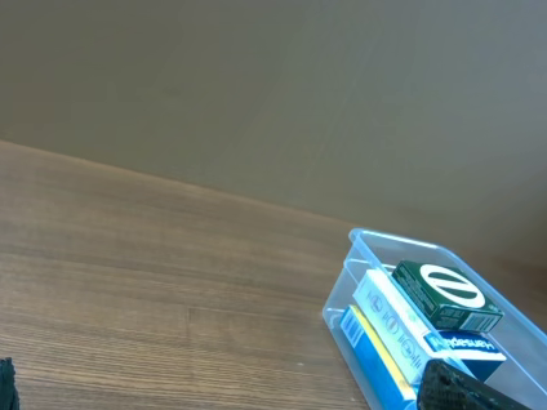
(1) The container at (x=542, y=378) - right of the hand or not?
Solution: yes
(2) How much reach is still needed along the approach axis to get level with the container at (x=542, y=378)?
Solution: 17.1 cm
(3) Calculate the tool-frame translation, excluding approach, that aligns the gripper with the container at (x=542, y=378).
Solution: right 25.2 cm / down 17.3 cm
